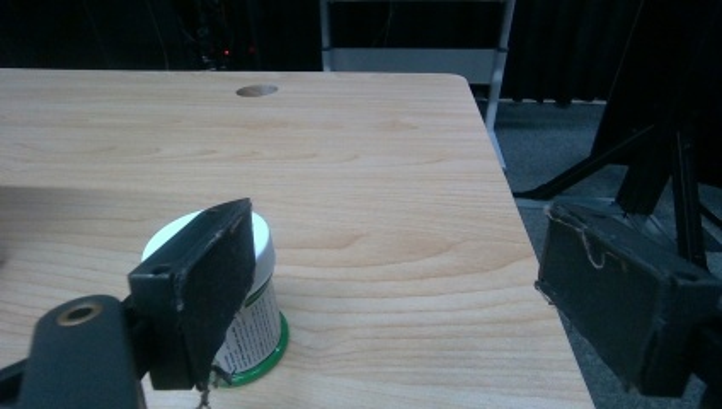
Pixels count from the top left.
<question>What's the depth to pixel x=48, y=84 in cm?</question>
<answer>48</answer>
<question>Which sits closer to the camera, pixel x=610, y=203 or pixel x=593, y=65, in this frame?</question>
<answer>pixel x=610, y=203</answer>
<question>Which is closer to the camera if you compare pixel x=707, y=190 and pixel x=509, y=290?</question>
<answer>pixel x=509, y=290</answer>
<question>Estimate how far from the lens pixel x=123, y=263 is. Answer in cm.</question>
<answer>19</answer>
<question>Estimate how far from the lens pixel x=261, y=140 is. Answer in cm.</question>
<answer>32</answer>
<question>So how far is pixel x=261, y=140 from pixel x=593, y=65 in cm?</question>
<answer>226</answer>
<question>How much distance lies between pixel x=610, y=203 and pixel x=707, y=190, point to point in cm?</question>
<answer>37</answer>
